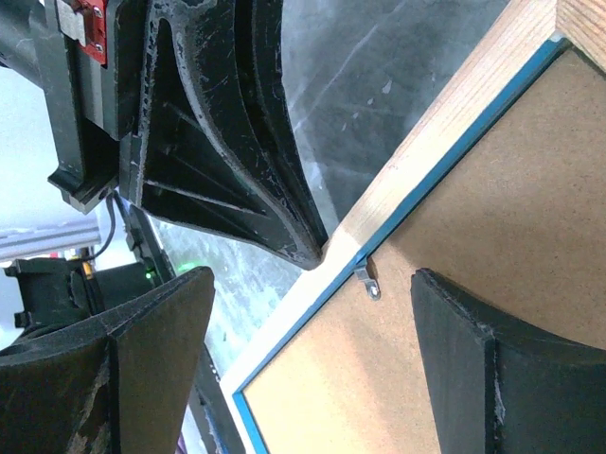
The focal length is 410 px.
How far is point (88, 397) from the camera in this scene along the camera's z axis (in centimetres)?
7.5

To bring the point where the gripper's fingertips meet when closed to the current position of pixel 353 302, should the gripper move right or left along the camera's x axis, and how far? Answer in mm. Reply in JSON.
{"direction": "right", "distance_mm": 20}

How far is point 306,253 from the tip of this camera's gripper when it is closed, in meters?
0.030

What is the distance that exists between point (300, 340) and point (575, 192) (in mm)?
166

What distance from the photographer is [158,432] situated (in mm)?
104

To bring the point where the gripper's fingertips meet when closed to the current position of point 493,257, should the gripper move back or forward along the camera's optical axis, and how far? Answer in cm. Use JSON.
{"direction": "back", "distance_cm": 2.1}

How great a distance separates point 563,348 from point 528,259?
0.177 ft

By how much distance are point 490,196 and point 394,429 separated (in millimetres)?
120

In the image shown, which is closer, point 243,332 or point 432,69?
point 432,69

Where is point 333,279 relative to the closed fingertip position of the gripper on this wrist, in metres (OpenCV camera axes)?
(0.010, 0.006, 0.036)

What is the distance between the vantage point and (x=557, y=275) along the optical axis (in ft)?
0.372

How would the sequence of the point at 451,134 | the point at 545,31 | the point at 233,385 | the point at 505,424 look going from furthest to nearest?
the point at 233,385, the point at 451,134, the point at 545,31, the point at 505,424

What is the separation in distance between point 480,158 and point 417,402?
4.14 inches

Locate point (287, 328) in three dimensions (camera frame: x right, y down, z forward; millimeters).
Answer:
(-8, 57, 231)

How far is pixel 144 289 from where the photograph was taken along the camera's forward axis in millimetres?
440

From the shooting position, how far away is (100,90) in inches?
4.47

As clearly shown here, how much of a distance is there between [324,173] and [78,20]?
12.6cm

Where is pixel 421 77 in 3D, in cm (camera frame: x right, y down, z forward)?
(4.3, -5.5, 14.7)

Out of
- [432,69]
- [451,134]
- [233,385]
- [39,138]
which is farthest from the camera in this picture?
[39,138]

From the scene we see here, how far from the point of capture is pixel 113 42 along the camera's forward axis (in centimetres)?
9.9

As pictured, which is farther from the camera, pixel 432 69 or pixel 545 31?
pixel 432 69

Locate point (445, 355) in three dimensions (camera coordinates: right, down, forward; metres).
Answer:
(0.038, 0.034, 0.106)

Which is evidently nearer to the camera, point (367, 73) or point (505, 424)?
point (505, 424)

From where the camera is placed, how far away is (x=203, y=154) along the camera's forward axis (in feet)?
0.509

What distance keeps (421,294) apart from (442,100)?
0.200ft

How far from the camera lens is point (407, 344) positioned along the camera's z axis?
167 millimetres

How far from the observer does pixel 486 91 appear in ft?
0.361
